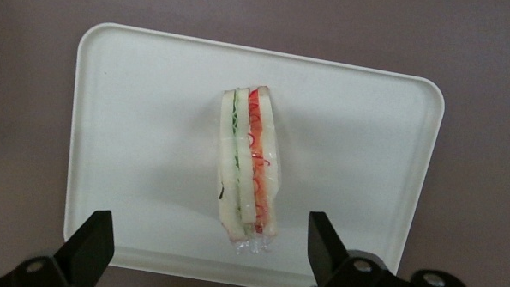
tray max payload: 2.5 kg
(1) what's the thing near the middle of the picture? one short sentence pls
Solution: It's a sandwich in clear plastic wrap.
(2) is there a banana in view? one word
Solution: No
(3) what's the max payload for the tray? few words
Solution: 2.5 kg max
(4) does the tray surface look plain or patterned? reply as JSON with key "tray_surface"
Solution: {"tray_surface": "plain"}
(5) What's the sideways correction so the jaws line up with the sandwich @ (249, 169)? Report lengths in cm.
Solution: right: 2.3
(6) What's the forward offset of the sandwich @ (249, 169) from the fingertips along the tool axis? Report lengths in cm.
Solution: 13.3
